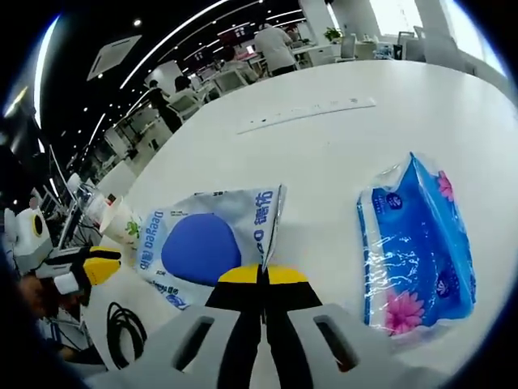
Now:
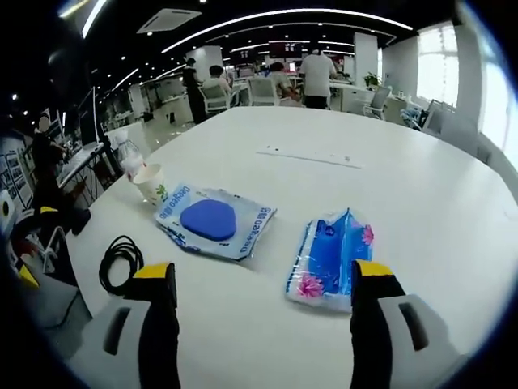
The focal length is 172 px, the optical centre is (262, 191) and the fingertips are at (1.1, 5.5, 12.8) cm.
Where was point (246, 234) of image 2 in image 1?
[258, 257]
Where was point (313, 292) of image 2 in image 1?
[411, 319]
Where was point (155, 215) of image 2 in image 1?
[136, 266]
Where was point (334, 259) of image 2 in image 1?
[422, 246]
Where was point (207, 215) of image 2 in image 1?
[193, 243]
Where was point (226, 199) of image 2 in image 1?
[208, 206]
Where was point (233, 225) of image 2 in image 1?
[233, 246]
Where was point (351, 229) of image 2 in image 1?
[430, 185]
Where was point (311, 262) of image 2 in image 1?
[390, 268]
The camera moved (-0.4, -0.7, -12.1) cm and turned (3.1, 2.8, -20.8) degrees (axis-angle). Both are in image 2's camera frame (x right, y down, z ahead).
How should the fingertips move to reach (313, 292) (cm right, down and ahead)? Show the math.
Same point in image 1: (411, 319)
Lens distortion: too large to triangulate
Depth by eye ≈ 17.2 cm
Right of the camera ≈ 6.1 cm
Down from the camera ≈ 12.0 cm
Offset = (right, down, depth) − fingertips = (6.1, 12.0, 17.2) − (1.1, 5.5, 12.8) = (5.0, 6.5, 4.4) cm
Is that point where the fingertips would close? no
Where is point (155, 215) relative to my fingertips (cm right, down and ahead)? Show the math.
Same point in image 1: (136, 266)
Lens distortion: too large to triangulate
Depth by eye ≈ 28.3 cm
Right of the camera ≈ -20.6 cm
Down from the camera ≈ 4.5 cm
Offset = (right, down, depth) − fingertips = (-20.6, 4.5, 28.3) − (1.1, 5.5, 12.8) = (-21.7, -1.0, 15.5) cm
Is that point where the fingertips would close? no
